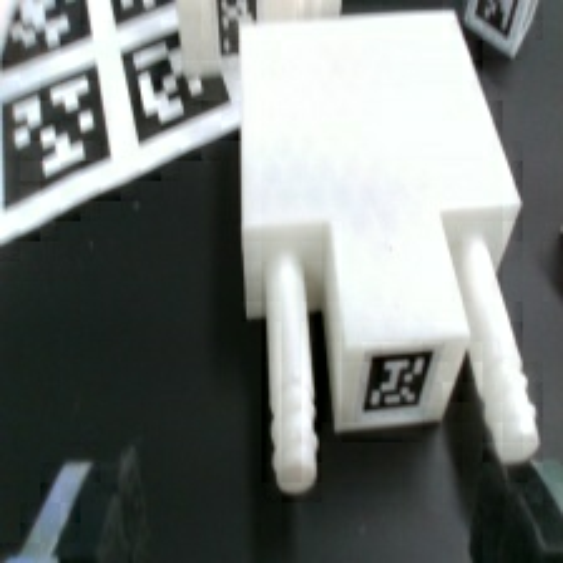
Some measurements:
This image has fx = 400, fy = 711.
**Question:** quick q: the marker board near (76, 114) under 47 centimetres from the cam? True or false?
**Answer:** True.

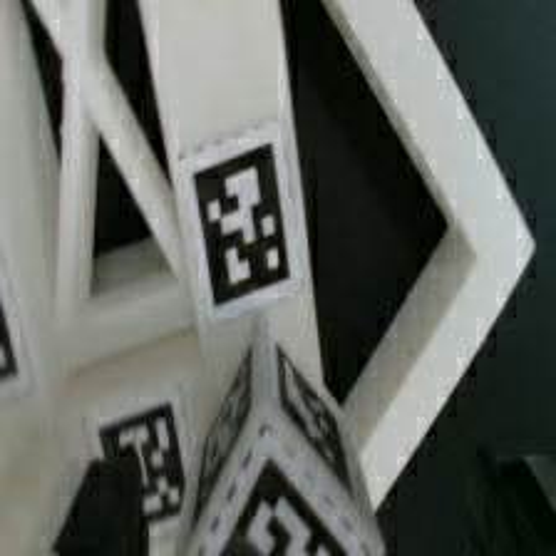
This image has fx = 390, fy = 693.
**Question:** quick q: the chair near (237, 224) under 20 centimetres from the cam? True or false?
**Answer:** True.

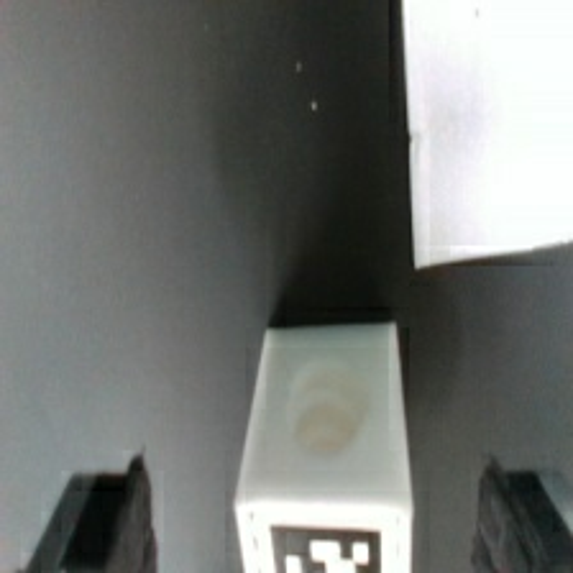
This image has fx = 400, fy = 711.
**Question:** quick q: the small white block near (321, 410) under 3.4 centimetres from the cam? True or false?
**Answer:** False.

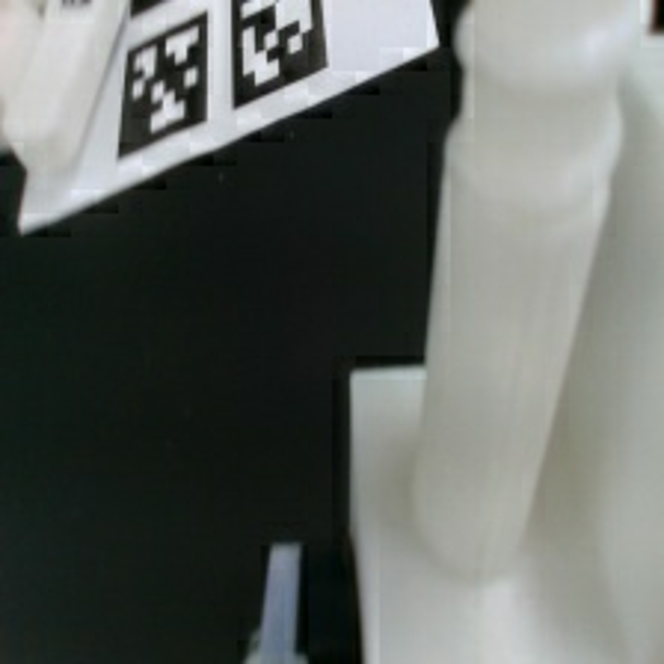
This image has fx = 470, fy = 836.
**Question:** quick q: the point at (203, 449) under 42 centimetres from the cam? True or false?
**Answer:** True.

